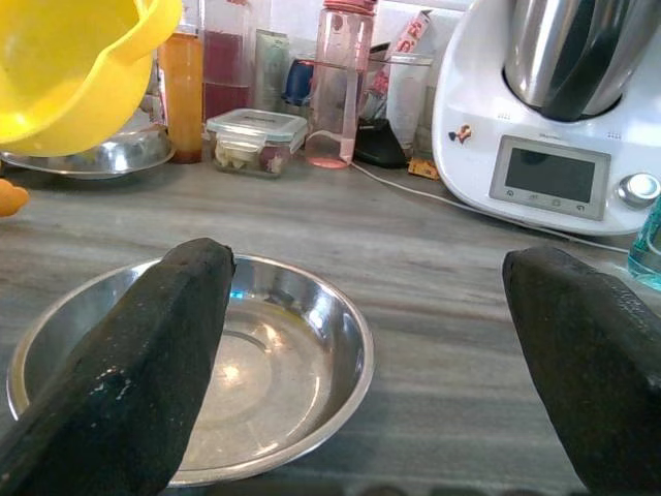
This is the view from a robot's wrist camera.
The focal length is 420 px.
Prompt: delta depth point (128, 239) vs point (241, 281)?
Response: Measured from the camera, point (128, 239) sits behind point (241, 281) by 7.3 cm.

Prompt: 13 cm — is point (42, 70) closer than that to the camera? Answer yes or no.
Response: No.

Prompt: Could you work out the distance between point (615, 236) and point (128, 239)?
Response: The estimated distance from point (128, 239) to point (615, 236) is 48.3 cm.

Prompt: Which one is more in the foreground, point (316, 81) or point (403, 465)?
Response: Of point (316, 81) and point (403, 465), nearest the camera position is point (403, 465).

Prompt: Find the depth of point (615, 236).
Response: Looking through the camera, point (615, 236) is about 44.8 cm away.

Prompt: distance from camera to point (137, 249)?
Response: Looking through the camera, point (137, 249) is about 32.3 cm away.

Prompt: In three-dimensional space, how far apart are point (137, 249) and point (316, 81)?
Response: Point (137, 249) and point (316, 81) are 37.2 cm apart.

